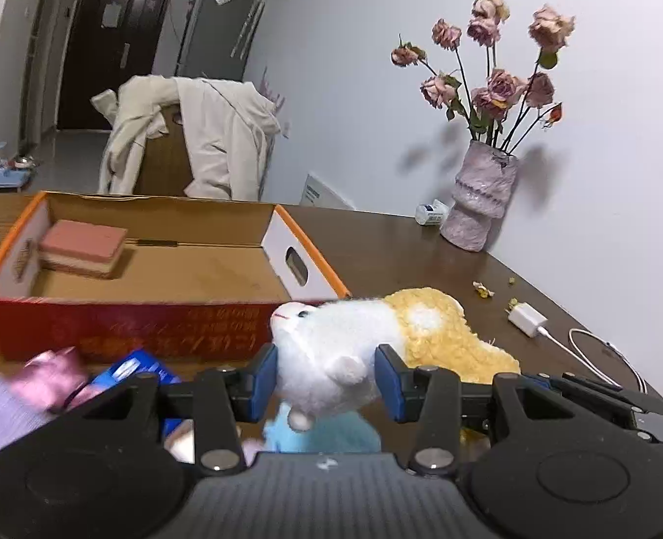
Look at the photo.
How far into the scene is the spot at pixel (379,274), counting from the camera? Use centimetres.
55.8cm
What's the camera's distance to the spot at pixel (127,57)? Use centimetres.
331.9cm
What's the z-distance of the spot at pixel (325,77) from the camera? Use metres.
1.520m
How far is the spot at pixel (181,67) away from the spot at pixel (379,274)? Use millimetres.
2721mm
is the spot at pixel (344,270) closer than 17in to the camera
No
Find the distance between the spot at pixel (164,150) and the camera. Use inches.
38.9in
